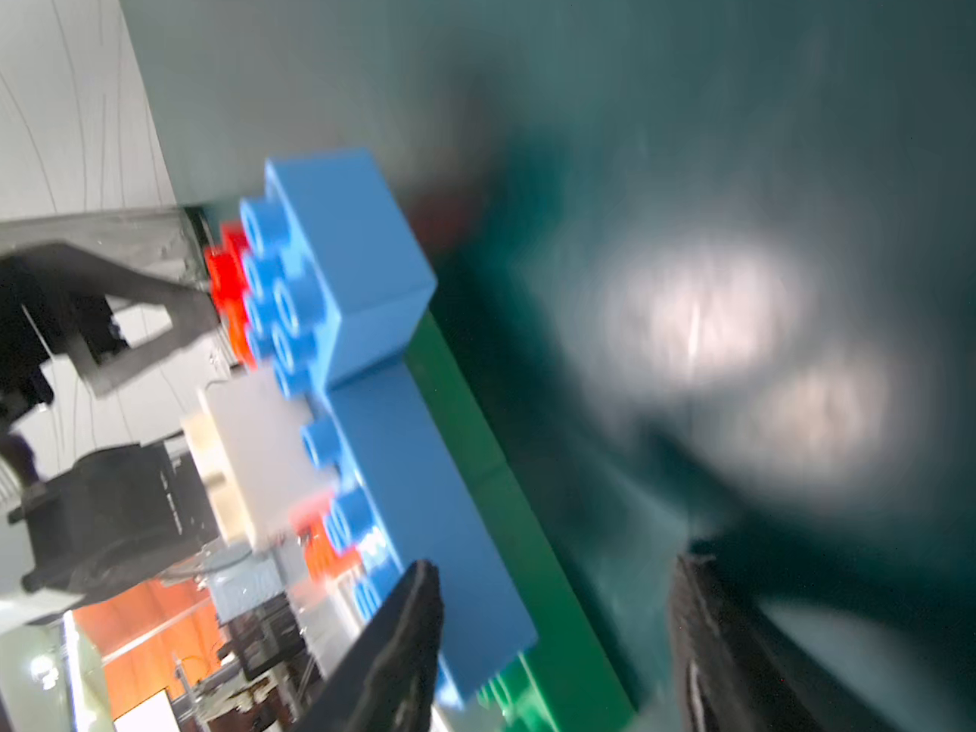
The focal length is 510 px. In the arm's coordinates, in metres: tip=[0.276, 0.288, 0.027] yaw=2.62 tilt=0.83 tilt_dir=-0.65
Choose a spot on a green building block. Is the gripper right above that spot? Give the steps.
Green building block: pixel (557, 693)
Going straight down, the gripper lands at: (616, 531)
Offset right in the picture ≈ -0.002 m
Offset up in the picture ≈ -0.035 m
Picture right, in the arm's axes = (cos(yaw), sin(yaw)) = (cos(2.62), sin(2.62)) = (-0.867, 0.498)
Picture up, in the arm's axes = (-sin(yaw), cos(yaw)) = (-0.498, -0.867)
Move = offset right · picture right + offset up · picture up = -0.002 · (-0.867, 0.498) + (-0.035) · (-0.498, -0.867) = (0.019, 0.029) m
New position = tip + move = (0.276, 0.288) + (0.019, 0.029) = (0.295, 0.317) m
Length of the move = √(0.019² + 0.029²) = 0.035 m
Lined up (within 0.02 m)? 0.035 ≥ 0.02, so no
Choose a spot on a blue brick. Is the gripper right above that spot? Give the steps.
Blue brick: pixel (341, 280)
Going straight down, the gripper lands at: (616, 531)
Offset right in the picture ≈ -0.032 m
Offset up in the picture ≈ 0.053 m
Picture right, in the arm's axes = (cos(yaw), sin(yaw)) = (cos(2.62), sin(2.62)) = (-0.867, 0.498)
Picture up, in the arm's axes = (-sin(yaw), cos(yaw)) = (-0.498, -0.867)
Move = offset right · picture right + offset up · picture up = -0.032 · (-0.867, 0.498) + 0.053 · (-0.498, -0.867) = (0.001, -0.062) m
New position = tip + move = (0.276, 0.288) + (0.001, -0.062) = (0.277, 0.226) m
Length of the move = √(0.001² + (-0.062)²) = 0.062 m
Lined up (within 0.02 m)? 0.062 ≥ 0.02, so no
